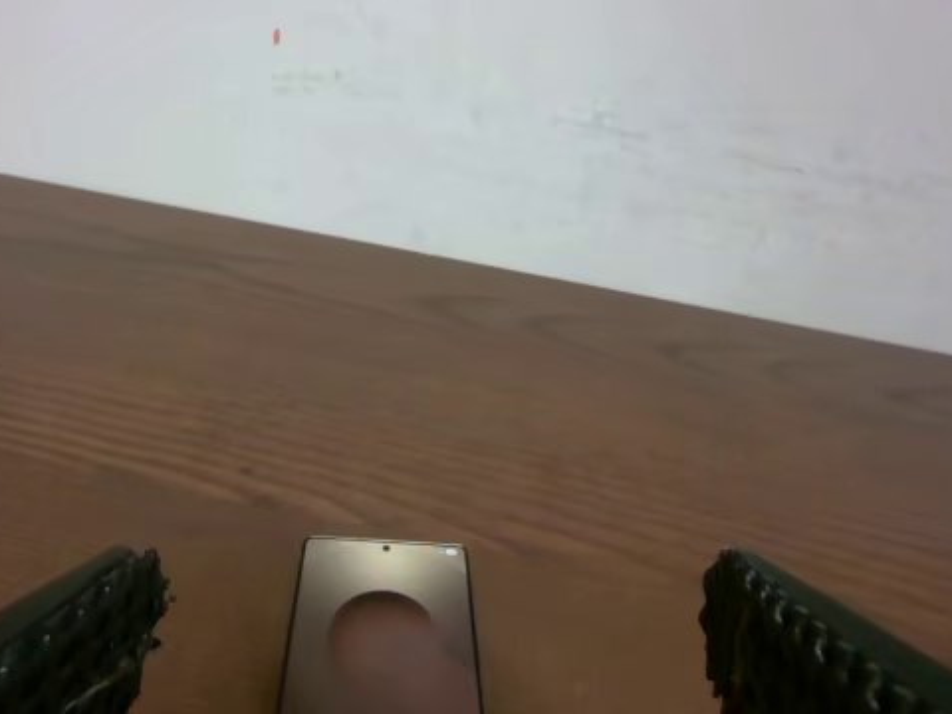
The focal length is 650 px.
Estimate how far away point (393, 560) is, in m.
0.29
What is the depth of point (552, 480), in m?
0.37
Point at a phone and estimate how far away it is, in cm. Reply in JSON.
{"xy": [379, 651], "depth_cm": 26.1}
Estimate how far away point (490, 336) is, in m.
0.50
